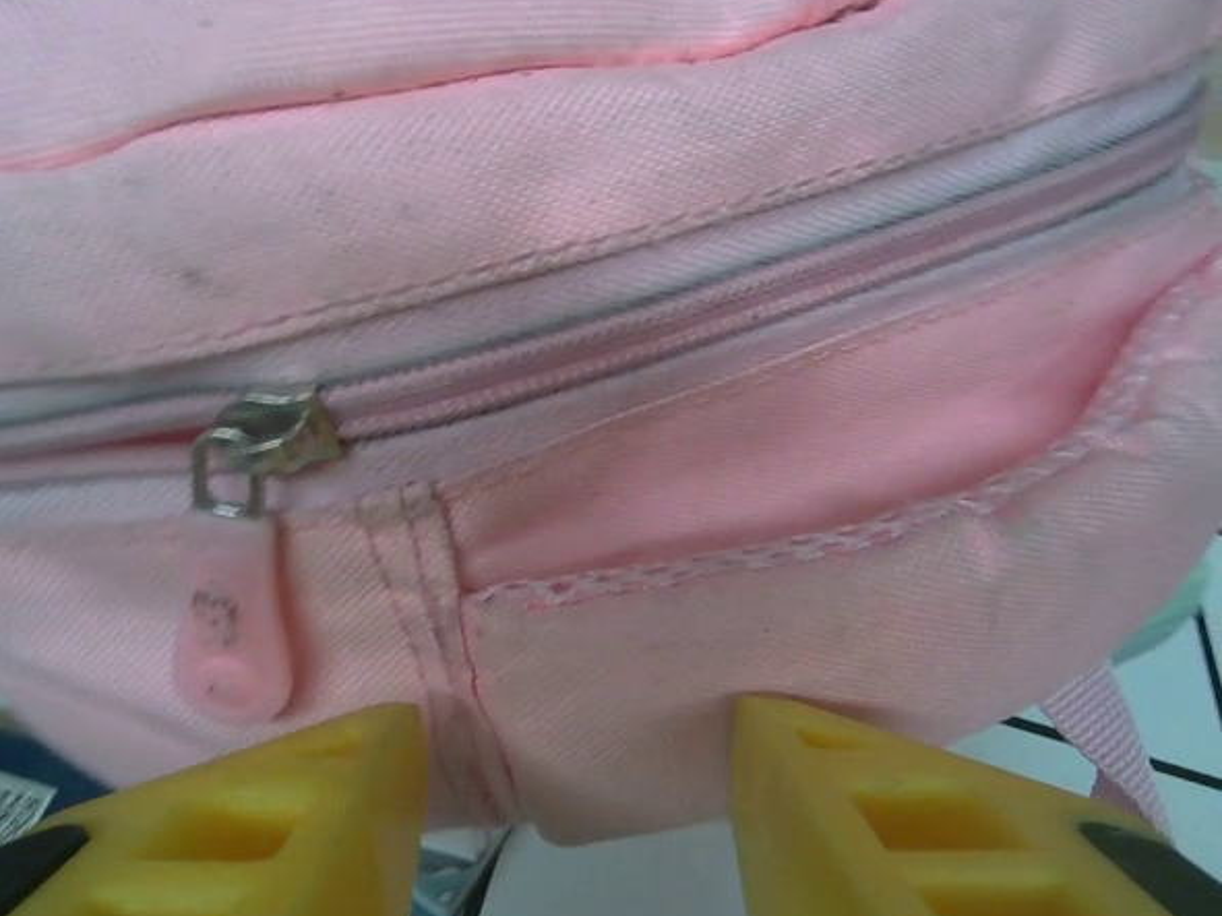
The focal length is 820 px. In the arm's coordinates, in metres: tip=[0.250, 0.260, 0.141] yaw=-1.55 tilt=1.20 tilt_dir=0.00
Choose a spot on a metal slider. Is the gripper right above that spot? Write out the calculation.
Metal slider: at (255, 445)
Going straight down, the gripper lands at: (577, 744)
Error right in the picture ≈ -0.036 m
Error up in the picture ≈ 0.020 m
Picture right, in the arm's axes = (cos(yaw), sin(yaw)) = (cos(-1.55), sin(-1.55)) = (0.021, -1.000)
Picture up, in the arm's axes = (-sin(yaw), cos(yaw)) = (1.000, 0.021)
Move = error right × picture right + error up × picture up = -0.036 × (0.021, -1.000) + 0.020 × (1.000, 0.021) = (0.019, 0.036) m
Target = tip + move = (0.250, 0.260) + (0.019, 0.036) = (0.269, 0.296) m
Length of the move = √(0.019² + 0.036²) = 0.041 m
Lined up (within 0.02 m)? 0.041 ≥ 0.02, so no
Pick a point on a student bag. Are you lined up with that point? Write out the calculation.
Student bag: at (623, 145)
Going straight down, the gripper lands at: (577, 744)
Error right in the picture ≈ 0.001 m
Error up in the picture ≈ 0.037 m
Picture right, in the arm's axes = (cos(yaw), sin(yaw)) = (cos(-1.55), sin(-1.55)) = (0.021, -1.000)
Picture up, in the arm's axes = (-sin(yaw), cos(yaw)) = (1.000, 0.021)
Move = error right × picture right + error up × picture up = 0.001 × (0.021, -1.000) + 0.037 × (1.000, 0.021) = (0.037, 0.000) m
Target = tip + move = (0.250, 0.260) + (0.037, 0.000) = (0.287, 0.260) m
Length of the move = √(0.037² + 0.000²) = 0.037 m
Lined up (within 0.02 m)? 0.037 ≥ 0.02, so no
